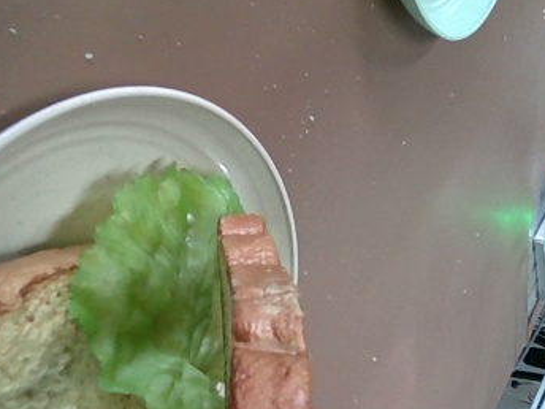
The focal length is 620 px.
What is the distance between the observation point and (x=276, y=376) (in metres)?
0.131

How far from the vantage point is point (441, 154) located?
0.504 m

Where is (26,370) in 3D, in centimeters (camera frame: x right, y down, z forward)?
(-7.7, 5.2, 19.2)

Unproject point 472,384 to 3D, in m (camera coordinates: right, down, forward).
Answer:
(0.248, 0.222, 0.725)

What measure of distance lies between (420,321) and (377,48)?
0.261 m

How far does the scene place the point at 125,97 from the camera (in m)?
0.229

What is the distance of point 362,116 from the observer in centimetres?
39.2

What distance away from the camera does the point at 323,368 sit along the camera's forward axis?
1.365 feet

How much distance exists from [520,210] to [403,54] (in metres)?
0.394

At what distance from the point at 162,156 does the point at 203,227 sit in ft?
0.136

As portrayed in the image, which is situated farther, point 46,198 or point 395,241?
point 395,241

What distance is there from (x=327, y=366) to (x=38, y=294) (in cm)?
26.6

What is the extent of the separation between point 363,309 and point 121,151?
258mm

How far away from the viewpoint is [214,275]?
0.758ft

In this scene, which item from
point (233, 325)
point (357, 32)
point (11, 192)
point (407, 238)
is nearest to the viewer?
point (233, 325)

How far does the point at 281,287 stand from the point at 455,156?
0.402 meters

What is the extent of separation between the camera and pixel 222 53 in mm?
286

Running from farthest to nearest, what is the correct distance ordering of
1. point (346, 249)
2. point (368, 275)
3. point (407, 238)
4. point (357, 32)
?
point (407, 238), point (368, 275), point (346, 249), point (357, 32)

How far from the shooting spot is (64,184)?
226 mm

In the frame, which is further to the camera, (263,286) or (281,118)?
(281,118)

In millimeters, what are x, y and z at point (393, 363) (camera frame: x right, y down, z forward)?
(104, 137, 513)

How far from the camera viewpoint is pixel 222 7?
0.281m
